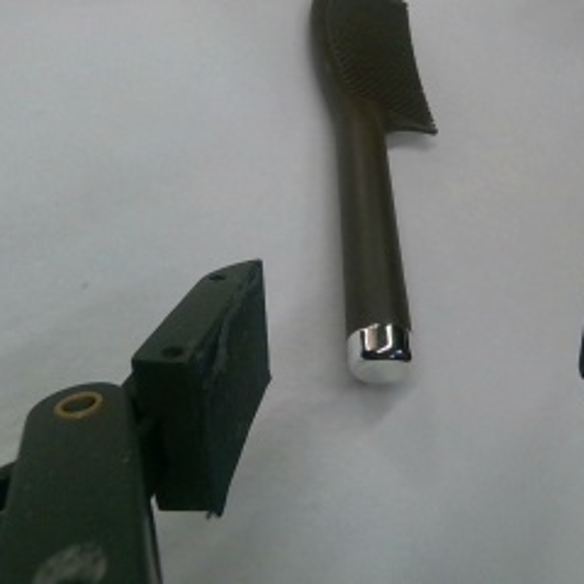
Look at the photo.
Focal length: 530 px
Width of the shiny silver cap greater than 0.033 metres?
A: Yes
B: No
B
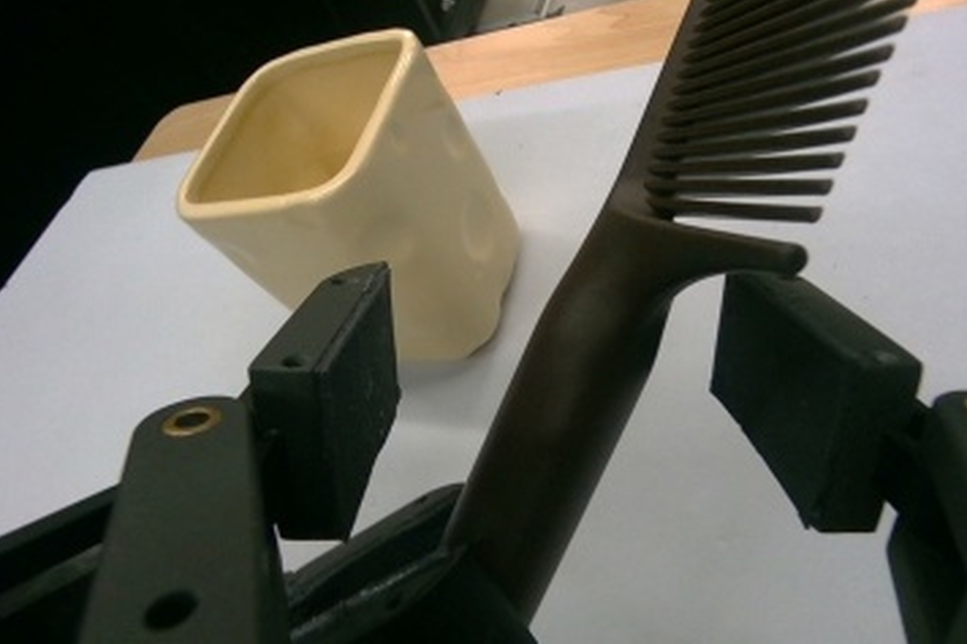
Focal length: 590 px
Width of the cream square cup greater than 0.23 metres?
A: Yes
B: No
B
